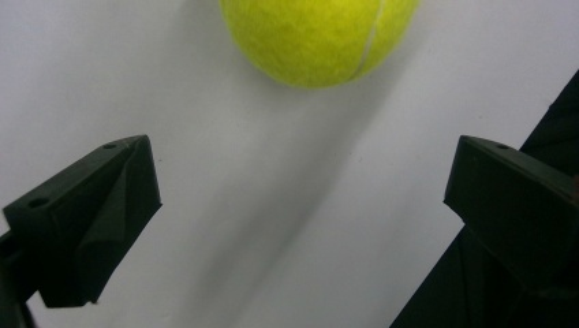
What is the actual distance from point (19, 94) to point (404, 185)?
0.189 m

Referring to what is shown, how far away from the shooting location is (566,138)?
0.506 feet

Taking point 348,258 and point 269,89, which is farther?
point 348,258

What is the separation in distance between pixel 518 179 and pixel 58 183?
101mm

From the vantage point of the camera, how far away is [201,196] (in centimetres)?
14.9

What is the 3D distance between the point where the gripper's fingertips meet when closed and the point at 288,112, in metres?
0.042

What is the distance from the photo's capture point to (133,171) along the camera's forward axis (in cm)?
7.6

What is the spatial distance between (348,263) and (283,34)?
123 millimetres

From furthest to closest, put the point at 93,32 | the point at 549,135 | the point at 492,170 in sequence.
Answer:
the point at 549,135 > the point at 93,32 > the point at 492,170

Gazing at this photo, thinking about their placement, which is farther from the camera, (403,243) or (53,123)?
(403,243)

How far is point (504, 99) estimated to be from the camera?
0.498 ft

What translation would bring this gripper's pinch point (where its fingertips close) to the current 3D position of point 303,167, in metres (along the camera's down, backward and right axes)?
(0.006, -0.043, 0.002)

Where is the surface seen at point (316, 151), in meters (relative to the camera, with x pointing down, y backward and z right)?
(-0.007, -0.149, 0.013)

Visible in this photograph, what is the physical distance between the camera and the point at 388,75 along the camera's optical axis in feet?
0.476

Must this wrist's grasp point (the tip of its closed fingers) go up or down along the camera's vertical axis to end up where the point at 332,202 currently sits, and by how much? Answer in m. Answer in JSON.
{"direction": "down", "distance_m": 0.025}

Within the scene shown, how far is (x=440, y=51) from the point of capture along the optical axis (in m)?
0.145

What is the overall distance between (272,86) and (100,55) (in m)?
0.079

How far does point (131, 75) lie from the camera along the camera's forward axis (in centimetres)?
13.6

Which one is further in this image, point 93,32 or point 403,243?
point 403,243

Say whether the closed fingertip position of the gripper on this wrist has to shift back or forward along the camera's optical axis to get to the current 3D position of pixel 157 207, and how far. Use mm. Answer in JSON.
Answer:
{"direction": "back", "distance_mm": 20}

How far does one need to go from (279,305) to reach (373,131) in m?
0.107

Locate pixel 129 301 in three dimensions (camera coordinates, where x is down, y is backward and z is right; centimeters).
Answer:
(7.3, -15.6, -8.5)

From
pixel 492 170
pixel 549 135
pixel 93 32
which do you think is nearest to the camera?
pixel 492 170

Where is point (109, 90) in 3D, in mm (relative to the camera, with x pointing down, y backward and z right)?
(-34, -136, -83)

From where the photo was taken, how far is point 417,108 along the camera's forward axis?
0.490ft

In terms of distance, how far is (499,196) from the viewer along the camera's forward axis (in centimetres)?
7.4

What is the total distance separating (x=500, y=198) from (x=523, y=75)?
0.115 m
